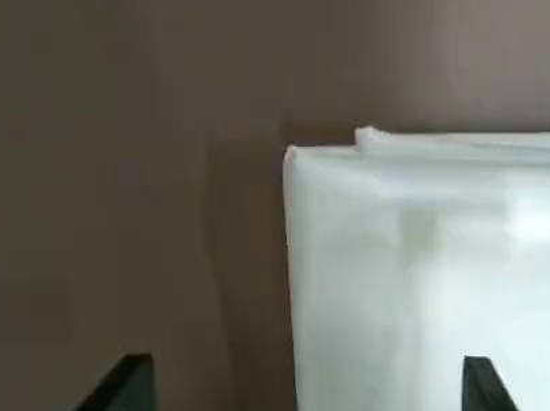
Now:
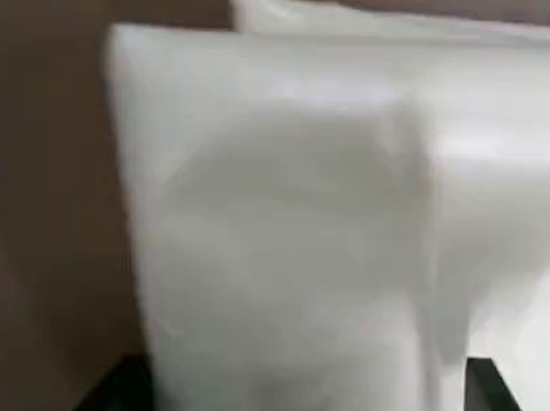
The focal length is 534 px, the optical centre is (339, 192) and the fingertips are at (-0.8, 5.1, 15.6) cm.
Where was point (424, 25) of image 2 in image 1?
[479, 145]
